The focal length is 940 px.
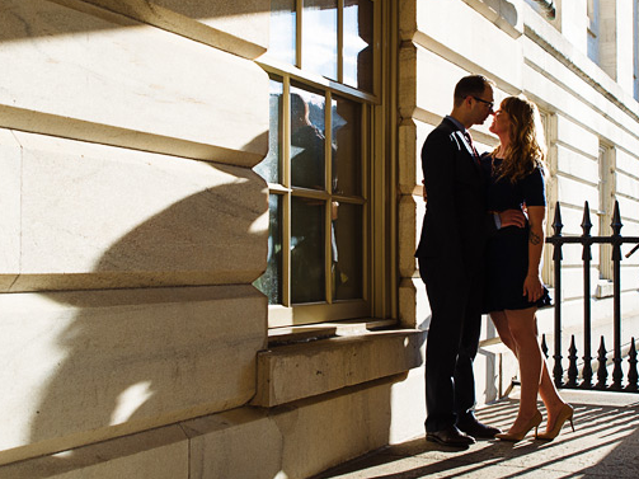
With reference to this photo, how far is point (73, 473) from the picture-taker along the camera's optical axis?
3.05 meters

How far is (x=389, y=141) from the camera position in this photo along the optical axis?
18.9ft

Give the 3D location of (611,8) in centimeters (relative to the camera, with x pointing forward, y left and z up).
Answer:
(1693, -521, 412)

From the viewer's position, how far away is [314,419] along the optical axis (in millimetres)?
4459

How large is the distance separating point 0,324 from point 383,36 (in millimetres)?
3574

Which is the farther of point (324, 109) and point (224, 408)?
point (324, 109)

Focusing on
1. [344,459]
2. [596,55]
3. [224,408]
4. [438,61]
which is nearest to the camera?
[224,408]

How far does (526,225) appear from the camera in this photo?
507 cm

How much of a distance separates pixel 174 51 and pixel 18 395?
1421 mm

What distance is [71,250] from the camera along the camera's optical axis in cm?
312

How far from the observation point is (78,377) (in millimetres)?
3115

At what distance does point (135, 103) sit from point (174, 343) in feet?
2.95

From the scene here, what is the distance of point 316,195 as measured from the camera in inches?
196

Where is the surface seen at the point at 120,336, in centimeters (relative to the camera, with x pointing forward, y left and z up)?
(328, 70, -34)

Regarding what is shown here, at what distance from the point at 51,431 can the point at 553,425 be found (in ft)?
10.2

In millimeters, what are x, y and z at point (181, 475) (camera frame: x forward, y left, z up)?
(3532, 522, -891)

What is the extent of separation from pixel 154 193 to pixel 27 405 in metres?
0.92

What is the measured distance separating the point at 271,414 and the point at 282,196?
1.11m

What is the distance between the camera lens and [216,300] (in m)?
3.80

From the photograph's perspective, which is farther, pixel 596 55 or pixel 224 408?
pixel 596 55

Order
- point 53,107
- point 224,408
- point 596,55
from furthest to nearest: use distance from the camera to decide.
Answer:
point 596,55
point 224,408
point 53,107

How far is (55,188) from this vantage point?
10.1ft
